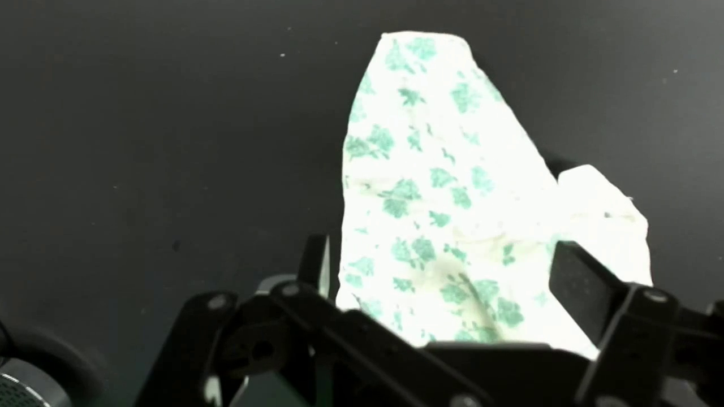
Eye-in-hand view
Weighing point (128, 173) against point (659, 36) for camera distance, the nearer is point (659, 36).
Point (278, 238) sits 26cm from the camera.
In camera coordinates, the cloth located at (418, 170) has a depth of 21cm.
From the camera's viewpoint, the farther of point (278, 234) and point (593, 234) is point (278, 234).
